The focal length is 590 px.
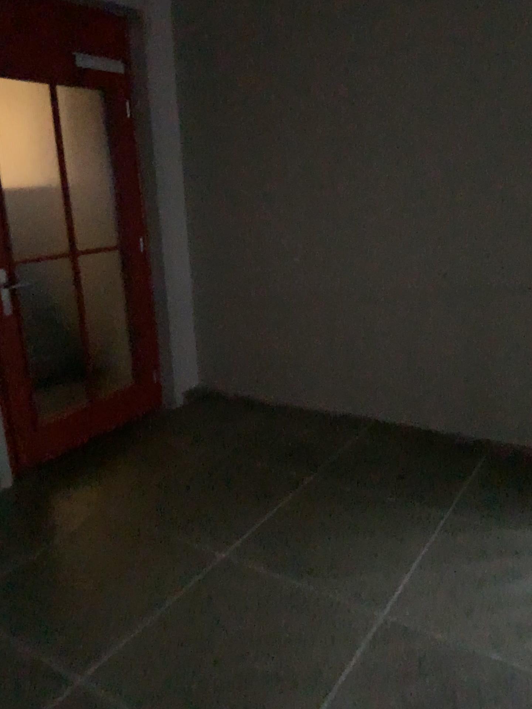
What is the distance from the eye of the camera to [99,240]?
381cm

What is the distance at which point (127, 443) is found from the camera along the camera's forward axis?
3.48 metres

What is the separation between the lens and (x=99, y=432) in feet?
11.7

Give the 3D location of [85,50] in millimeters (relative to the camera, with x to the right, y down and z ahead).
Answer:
(-967, -1606, 3201)

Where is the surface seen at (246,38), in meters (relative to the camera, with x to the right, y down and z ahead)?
(-0.10, -1.75, 3.37)

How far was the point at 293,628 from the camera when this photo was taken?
1.95 m

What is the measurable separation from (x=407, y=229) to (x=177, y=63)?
1791mm

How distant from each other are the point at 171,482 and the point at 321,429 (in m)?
0.98

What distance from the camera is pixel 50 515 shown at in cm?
271

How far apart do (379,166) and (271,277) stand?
94 cm

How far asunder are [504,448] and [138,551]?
1.93m

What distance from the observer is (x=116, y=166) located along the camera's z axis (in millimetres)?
3699

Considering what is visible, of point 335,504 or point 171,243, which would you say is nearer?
point 335,504

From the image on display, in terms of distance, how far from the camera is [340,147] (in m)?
3.20

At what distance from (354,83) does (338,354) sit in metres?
1.49

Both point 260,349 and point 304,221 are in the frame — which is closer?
point 304,221

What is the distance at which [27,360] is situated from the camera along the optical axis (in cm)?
309

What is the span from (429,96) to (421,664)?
8.10 feet

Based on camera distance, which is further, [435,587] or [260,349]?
[260,349]

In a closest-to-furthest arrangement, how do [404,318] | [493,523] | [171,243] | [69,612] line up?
[69,612] → [493,523] → [404,318] → [171,243]

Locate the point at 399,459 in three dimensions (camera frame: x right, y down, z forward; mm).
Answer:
(704, 593, 3104)

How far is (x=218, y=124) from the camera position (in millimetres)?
3604

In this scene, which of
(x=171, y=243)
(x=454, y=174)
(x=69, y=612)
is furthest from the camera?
(x=171, y=243)
